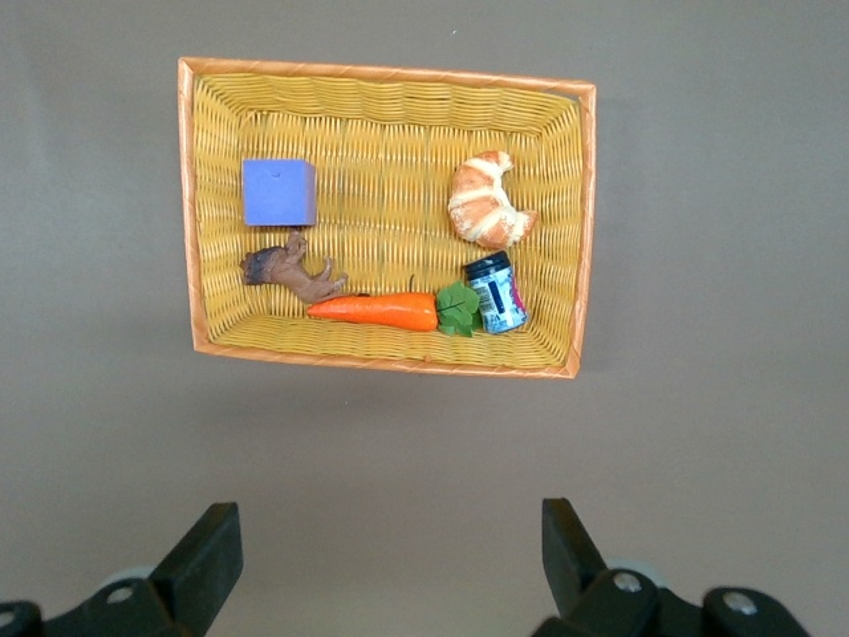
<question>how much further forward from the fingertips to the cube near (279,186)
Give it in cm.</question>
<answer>35.3 centimetres</answer>
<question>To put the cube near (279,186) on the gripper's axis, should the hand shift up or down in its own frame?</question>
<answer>Up</answer>
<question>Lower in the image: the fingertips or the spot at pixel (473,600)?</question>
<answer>The spot at pixel (473,600)</answer>
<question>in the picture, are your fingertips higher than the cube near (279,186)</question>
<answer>No</answer>
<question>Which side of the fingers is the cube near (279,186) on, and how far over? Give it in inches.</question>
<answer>Left by 5.1 inches</answer>
